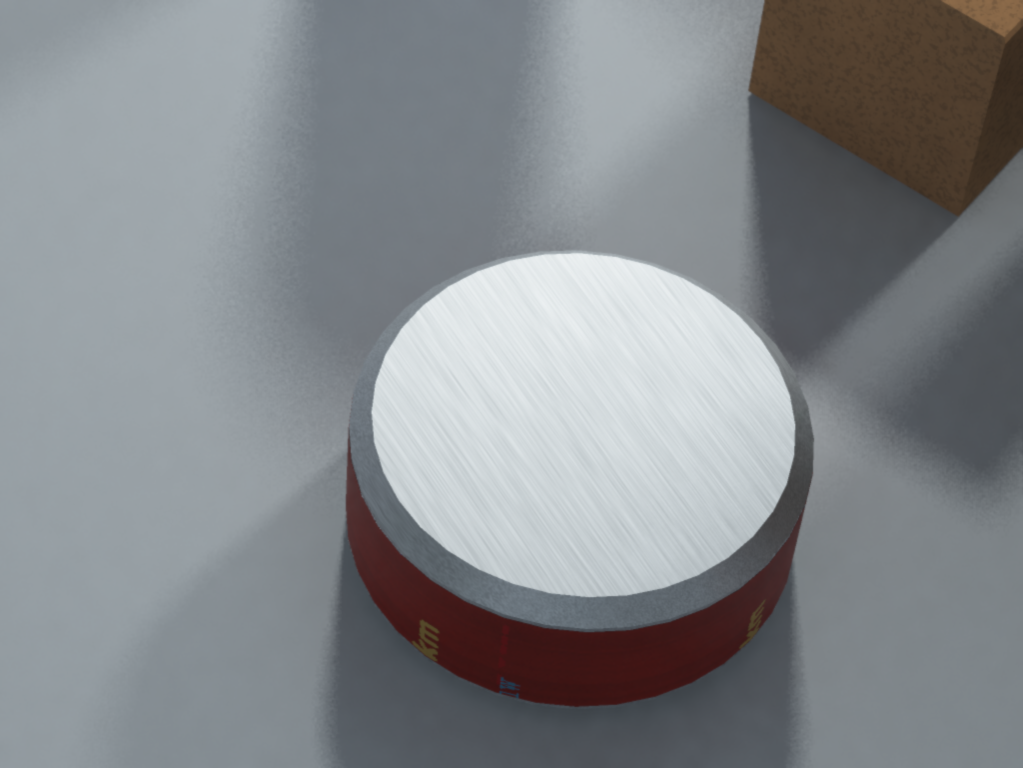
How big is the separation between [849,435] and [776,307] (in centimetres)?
3.4

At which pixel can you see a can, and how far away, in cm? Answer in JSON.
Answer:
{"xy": [575, 478], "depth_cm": 57.4}

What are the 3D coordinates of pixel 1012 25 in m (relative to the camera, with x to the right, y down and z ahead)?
(0.097, -0.069, 0.622)

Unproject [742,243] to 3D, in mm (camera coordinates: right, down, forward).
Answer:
(47, -29, 655)

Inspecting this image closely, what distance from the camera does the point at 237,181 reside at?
0.656 metres

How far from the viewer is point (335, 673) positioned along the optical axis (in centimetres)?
58.8

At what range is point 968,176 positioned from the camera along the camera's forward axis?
651 millimetres

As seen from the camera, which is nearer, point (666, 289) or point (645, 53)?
point (666, 289)

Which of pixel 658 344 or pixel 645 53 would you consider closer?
pixel 658 344

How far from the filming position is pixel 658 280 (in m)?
0.602

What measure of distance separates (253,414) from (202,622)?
4.8 centimetres

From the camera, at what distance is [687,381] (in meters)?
0.589

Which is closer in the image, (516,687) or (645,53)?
(516,687)

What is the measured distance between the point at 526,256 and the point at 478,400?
0.119 ft

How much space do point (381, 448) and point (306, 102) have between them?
0.120m

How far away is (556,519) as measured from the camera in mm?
568

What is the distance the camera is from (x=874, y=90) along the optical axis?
0.653m

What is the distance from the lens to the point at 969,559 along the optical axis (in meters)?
0.611
